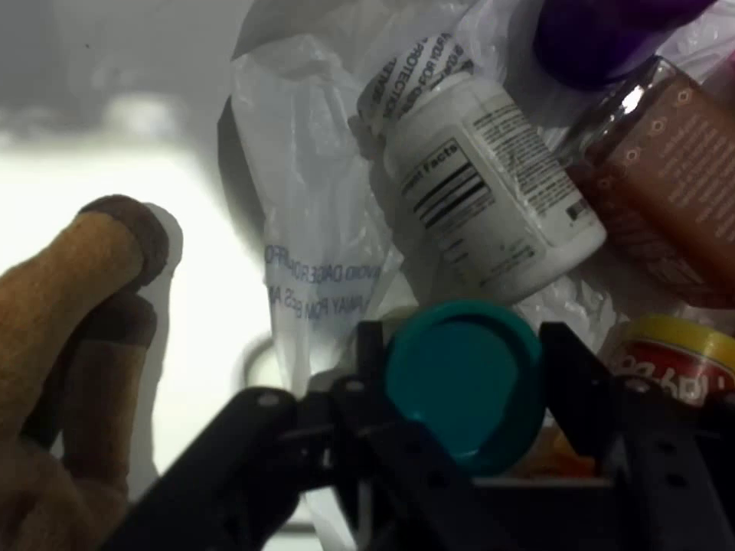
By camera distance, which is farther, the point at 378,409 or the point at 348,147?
the point at 348,147

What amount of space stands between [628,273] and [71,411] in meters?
0.20

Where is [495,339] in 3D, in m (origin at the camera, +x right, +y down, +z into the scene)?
(0.036, 0.018, 0.158)

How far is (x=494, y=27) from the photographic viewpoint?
198 millimetres

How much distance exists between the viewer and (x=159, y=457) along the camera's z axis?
0.22 m

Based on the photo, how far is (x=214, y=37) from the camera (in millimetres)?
216

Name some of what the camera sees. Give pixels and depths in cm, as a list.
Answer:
- yellow-lidded tub (681, 351): 17.8 cm
- white bottle (491, 195): 16.5 cm
- teal-lidded tub (458, 383): 15.7 cm
- brown bottle (718, 187): 17.0 cm

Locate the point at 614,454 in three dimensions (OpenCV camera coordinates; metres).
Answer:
(0.046, 0.033, 0.105)

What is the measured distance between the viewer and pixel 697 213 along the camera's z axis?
0.558 feet

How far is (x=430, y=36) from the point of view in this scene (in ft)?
0.63

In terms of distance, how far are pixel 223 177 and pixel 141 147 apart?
0.111 feet

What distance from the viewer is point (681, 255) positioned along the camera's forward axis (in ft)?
0.58

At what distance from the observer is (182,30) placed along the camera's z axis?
8.51 inches

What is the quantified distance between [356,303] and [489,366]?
0.144 feet

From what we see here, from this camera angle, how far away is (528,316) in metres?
0.21

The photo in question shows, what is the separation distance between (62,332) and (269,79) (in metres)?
0.10

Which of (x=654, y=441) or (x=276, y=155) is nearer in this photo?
(x=654, y=441)

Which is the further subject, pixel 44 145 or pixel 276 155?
pixel 44 145
